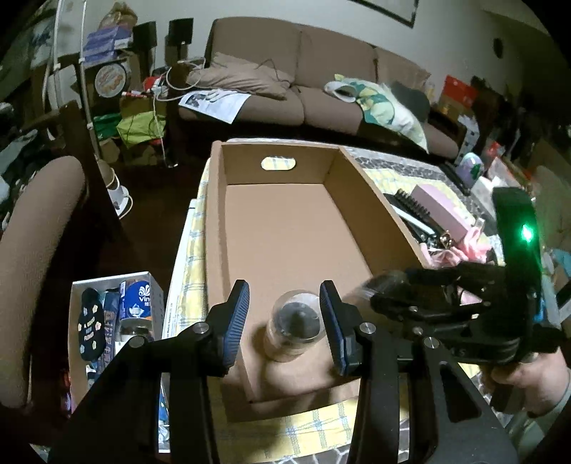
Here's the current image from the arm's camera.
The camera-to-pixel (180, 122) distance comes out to 93.4 centimetres.
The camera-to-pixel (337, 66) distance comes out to 123.6 centimetres.
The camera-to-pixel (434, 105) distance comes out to 154.3 centimetres.
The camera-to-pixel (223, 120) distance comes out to 87.7 centimetres.
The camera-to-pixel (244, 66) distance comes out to 93.7 centimetres.
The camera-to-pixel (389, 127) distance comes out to 96.5 centimetres.
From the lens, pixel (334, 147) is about 37.8 centimetres away.
